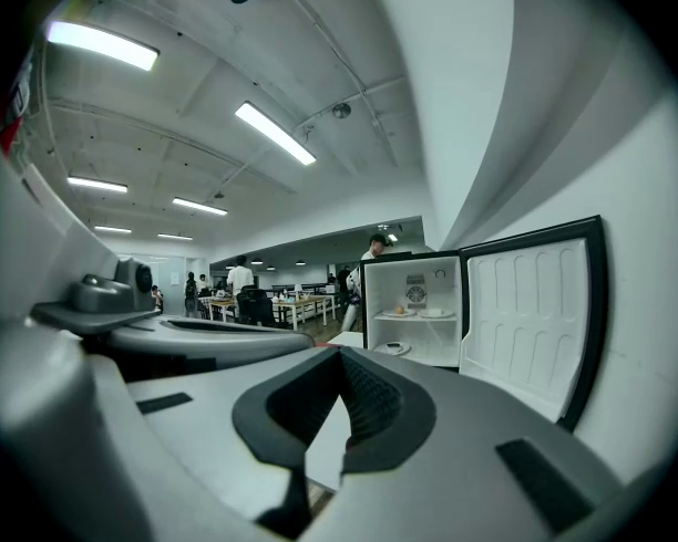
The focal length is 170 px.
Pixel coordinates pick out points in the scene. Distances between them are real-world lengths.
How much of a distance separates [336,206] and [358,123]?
1636mm

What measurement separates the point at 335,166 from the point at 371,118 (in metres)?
1.24

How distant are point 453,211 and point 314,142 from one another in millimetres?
2319

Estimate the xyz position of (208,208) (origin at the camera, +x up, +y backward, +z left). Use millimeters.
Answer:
(1357, -3020, 2858)

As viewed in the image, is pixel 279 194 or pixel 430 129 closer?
pixel 430 129

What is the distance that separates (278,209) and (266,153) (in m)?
1.75

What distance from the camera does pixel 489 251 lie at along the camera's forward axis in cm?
37.6

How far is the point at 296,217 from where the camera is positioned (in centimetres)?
375.3

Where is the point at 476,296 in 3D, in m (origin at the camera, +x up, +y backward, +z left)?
(-0.083, -0.428, -0.426)

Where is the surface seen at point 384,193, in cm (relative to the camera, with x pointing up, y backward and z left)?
(139.3, -275.8, -81.6)

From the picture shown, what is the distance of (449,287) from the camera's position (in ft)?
2.33

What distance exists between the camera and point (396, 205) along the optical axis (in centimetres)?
266.5

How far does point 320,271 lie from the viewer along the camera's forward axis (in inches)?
199.83

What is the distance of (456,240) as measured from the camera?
141.9 centimetres

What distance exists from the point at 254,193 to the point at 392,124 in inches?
131.73

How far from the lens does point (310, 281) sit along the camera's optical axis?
16.842 ft

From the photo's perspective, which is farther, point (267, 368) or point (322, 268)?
point (322, 268)

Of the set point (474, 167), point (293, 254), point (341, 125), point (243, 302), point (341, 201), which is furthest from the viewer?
point (293, 254)

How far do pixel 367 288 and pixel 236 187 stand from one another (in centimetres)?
396.8

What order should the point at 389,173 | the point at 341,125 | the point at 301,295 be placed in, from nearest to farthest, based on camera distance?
the point at 341,125
the point at 389,173
the point at 301,295

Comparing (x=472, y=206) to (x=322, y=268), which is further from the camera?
(x=322, y=268)

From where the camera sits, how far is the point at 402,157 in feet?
7.72

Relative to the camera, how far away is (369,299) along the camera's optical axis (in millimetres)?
725
